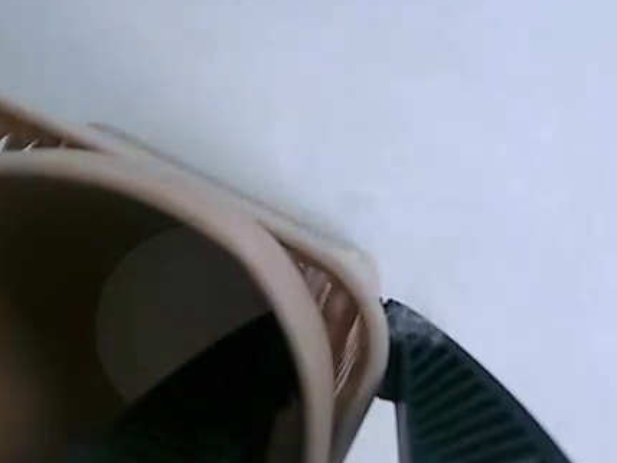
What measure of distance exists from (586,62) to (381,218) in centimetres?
12.6

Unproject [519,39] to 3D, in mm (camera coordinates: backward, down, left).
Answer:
(-301, -91, -100)

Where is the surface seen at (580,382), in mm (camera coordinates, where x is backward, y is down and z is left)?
(-284, 67, -121)

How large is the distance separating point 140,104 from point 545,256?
0.631 ft

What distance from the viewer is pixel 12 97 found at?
28.6cm

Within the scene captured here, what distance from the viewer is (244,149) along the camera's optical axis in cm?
28.8

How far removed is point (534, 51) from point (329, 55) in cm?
9.8

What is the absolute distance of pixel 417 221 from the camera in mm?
289

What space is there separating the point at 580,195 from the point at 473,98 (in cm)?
6.7

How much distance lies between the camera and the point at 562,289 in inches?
11.34

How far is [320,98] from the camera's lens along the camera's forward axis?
0.293 m

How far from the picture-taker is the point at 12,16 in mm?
289

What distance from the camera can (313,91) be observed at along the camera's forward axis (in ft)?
0.961

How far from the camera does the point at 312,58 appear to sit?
0.966 ft

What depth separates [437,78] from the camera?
29.7 centimetres

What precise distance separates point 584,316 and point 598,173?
0.067 m

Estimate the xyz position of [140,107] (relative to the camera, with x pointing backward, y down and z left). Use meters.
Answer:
(-0.288, -0.054, 0.073)

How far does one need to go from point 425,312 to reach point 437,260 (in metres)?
0.024
